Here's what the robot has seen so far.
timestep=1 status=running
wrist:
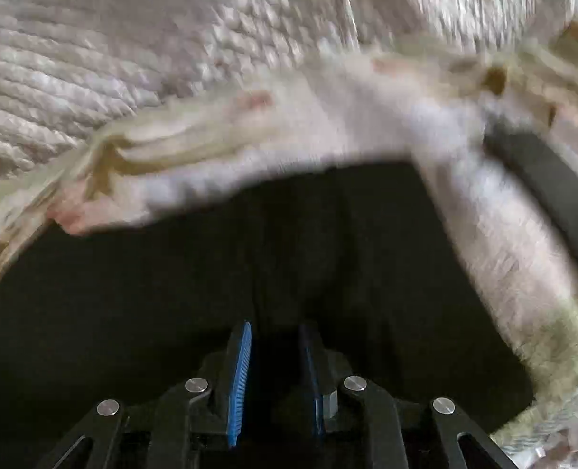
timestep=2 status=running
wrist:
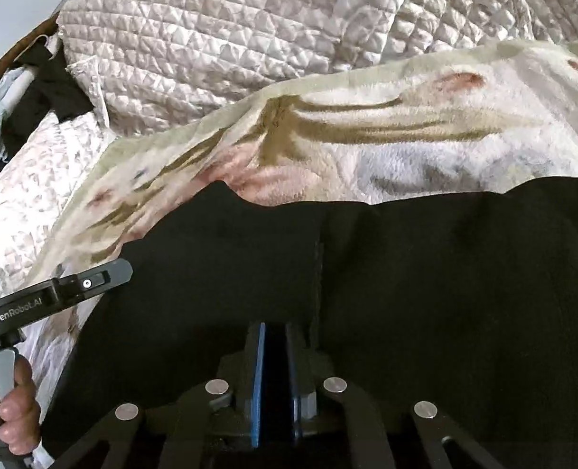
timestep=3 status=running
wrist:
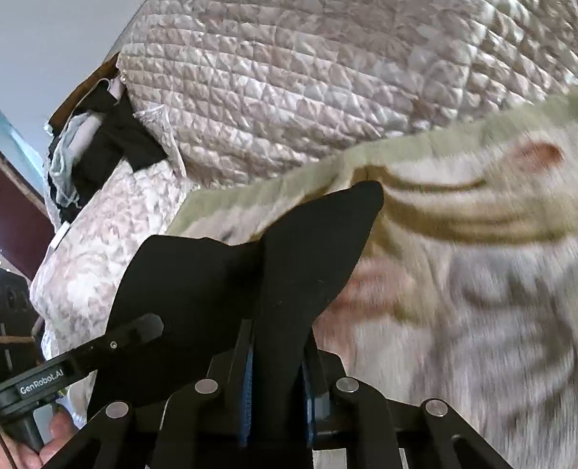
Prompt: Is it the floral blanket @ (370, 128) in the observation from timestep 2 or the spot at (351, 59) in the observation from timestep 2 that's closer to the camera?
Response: The floral blanket @ (370, 128) in the observation from timestep 2.

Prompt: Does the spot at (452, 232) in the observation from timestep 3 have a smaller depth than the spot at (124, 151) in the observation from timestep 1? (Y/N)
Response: Y.

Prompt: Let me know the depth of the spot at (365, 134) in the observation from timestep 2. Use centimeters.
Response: Approx. 22.6 centimeters.

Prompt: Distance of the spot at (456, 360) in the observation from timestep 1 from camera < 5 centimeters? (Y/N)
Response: N.

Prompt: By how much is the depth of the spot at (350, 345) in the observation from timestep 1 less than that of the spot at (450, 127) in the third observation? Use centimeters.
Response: 21.1 centimeters.

